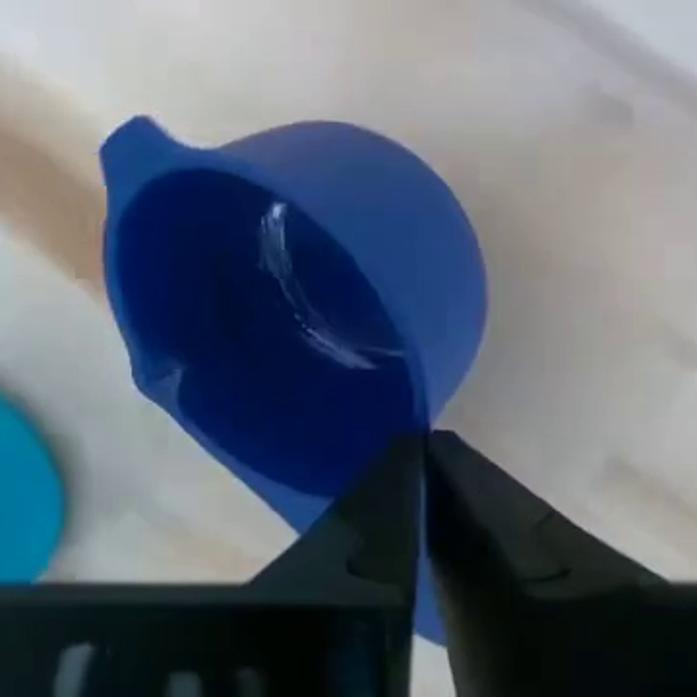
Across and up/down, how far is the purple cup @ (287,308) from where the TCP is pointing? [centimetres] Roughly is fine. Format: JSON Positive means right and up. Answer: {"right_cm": -3, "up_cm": 1}
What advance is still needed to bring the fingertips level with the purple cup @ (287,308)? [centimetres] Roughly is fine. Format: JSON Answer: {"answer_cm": 6}
